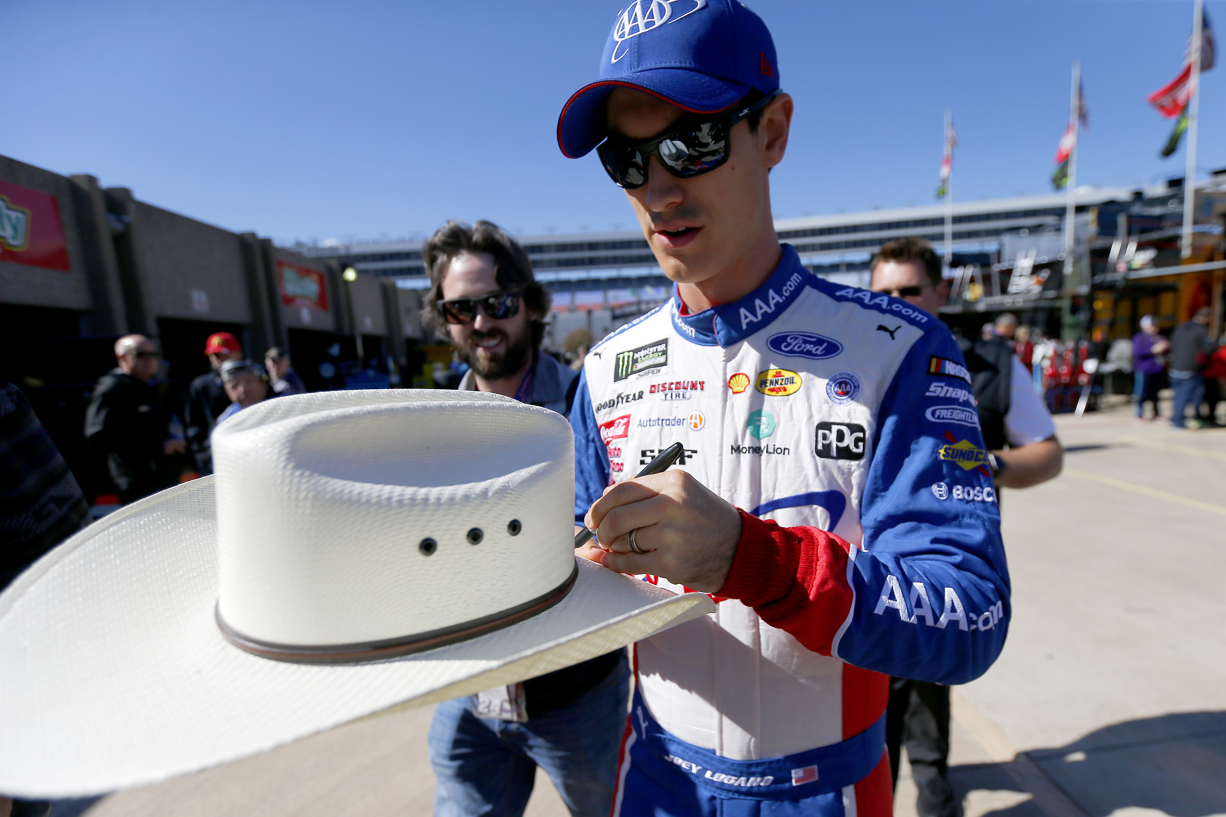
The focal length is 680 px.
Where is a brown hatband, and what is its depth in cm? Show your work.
Location: (397, 644)
Edges: (226, 639), (569, 590)
Span in pixels = sqrt((569 - 226)^2 + (639 - 590)^2) = 346 px
Real span ≈ 17.9 cm
Depth = focal length * real span / span in pixels = 680 * 17.9 / 346 = 35.2 cm
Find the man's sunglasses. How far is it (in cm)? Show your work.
Location: (674, 147)
Edges: (606, 172), (777, 93)
Span in pixels = sqrt((777 - 606)^2 + (172 - 93)^2) = 188 px
Real span ≈ 14.2 cm
Depth = focal length * real span / span in pixels = 680 * 14.2 / 188 = 51.4 cm
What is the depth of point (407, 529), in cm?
34.8
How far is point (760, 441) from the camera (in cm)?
53.8
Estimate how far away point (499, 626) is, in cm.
37.2
